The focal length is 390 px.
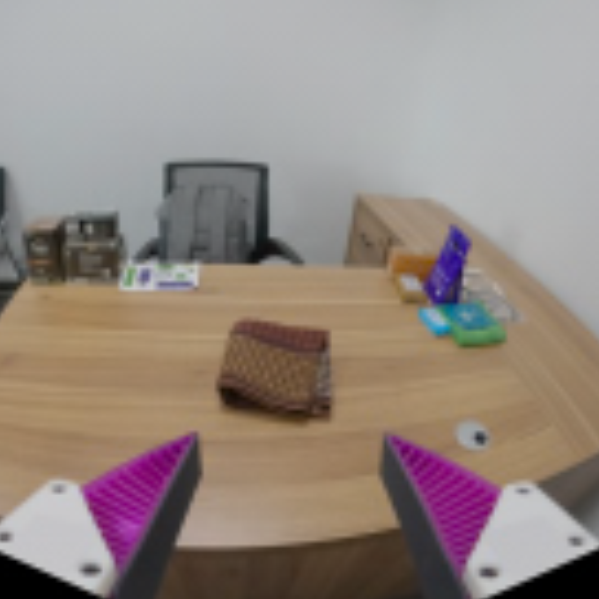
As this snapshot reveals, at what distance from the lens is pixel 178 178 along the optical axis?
1.385 meters

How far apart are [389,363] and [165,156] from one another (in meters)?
1.585

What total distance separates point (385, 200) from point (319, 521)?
151.9 centimetres

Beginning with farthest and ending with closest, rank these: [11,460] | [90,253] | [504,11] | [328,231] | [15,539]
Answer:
1. [328,231]
2. [504,11]
3. [90,253]
4. [11,460]
5. [15,539]

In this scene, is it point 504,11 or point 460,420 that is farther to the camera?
point 504,11

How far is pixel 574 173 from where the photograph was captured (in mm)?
990

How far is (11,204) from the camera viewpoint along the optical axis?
1648 millimetres

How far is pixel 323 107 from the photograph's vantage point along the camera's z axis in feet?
5.959

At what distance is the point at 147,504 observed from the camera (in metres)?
0.101

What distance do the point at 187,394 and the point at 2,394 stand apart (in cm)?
34.3

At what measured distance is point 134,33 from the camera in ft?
4.537

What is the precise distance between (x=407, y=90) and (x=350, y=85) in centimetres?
34.2

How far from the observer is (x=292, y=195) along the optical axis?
203.8cm

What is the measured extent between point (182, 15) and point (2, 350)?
1665mm

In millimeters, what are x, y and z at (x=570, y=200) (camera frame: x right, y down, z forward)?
(915, -330, 1029)

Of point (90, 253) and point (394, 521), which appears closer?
point (394, 521)

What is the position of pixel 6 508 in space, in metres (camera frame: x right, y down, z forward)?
(-0.391, 0.283, 0.335)

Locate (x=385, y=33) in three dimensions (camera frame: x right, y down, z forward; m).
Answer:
(0.459, -1.407, 1.644)

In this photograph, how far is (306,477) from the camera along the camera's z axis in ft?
1.612

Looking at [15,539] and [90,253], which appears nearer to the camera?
[15,539]

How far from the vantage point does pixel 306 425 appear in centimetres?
57.4

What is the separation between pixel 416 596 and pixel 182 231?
1.455m

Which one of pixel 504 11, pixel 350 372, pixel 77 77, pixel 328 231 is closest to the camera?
pixel 350 372
